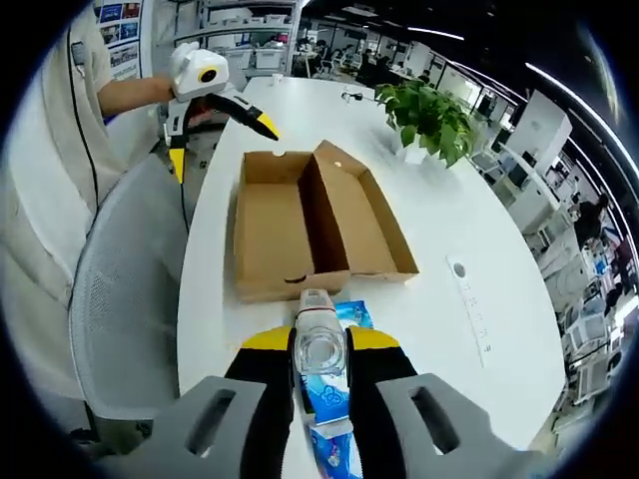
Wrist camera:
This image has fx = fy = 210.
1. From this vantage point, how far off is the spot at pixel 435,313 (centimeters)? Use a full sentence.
From the lens, the spot at pixel 435,313 is about 35.4 cm away.
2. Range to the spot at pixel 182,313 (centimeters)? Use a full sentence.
The spot at pixel 182,313 is at a depth of 27.6 cm.
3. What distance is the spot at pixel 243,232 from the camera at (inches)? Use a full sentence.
The spot at pixel 243,232 appears at a camera distance of 14.6 in.
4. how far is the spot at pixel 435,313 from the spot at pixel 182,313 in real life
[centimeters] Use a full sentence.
A string stretched from the spot at pixel 182,313 to the spot at pixel 435,313 would measure 46.6 cm.
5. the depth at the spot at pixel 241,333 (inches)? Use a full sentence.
Relative to the camera, the spot at pixel 241,333 sits at a depth of 11.1 in.
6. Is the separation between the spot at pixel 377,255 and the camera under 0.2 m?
nope
